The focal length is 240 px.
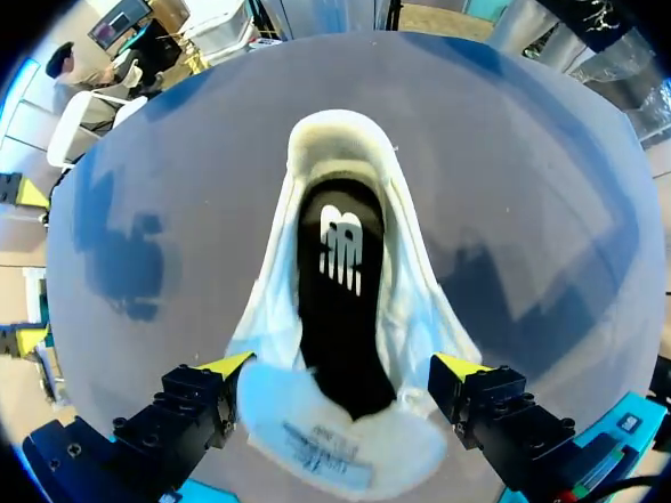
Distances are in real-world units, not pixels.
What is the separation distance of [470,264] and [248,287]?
8.02 inches

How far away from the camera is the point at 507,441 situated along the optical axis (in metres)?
0.03

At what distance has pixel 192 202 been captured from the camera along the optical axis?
227mm

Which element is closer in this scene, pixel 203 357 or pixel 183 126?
pixel 203 357

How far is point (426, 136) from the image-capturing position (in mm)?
206

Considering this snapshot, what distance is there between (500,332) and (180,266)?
1.091ft

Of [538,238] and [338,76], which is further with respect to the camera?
[338,76]

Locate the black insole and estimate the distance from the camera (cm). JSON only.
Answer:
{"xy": [345, 317], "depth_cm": 16.1}

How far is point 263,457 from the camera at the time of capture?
0.638ft

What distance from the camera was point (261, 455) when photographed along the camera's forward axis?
19.5cm

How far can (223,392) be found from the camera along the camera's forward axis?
6.9 cm

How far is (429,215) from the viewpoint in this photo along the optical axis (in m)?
0.20

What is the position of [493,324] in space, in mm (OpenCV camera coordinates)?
(148, 67, 184)

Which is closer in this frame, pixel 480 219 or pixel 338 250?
pixel 338 250

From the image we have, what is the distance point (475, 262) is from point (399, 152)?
0.12 metres

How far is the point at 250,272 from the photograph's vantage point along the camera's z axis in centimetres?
21.2

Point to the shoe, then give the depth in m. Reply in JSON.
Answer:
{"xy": [336, 140], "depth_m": 0.099}

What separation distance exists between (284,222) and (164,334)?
8.83 inches

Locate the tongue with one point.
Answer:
(324, 448)

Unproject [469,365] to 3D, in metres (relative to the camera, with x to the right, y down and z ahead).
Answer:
(0.052, 0.044, 0.076)
